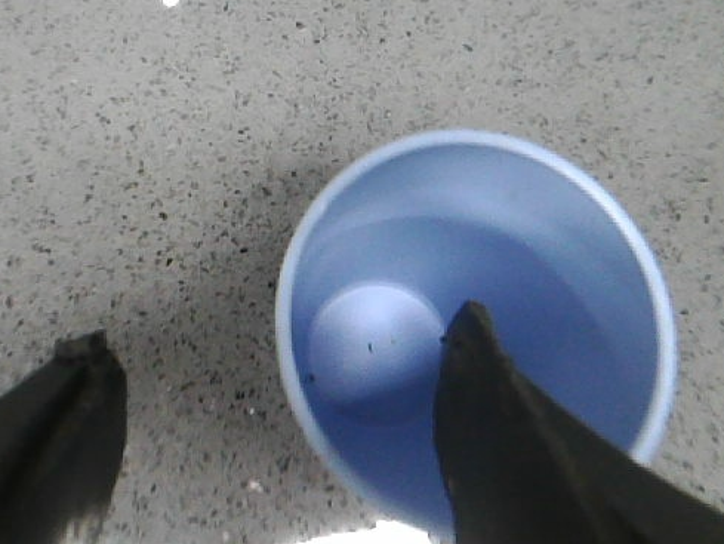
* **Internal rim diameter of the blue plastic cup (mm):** 71 mm
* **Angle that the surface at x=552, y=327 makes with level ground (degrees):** 81 degrees
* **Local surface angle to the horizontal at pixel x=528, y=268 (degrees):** 84 degrees
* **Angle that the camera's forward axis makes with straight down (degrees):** 14 degrees
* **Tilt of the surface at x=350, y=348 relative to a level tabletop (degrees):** 1 degree
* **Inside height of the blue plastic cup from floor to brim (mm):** 107 mm
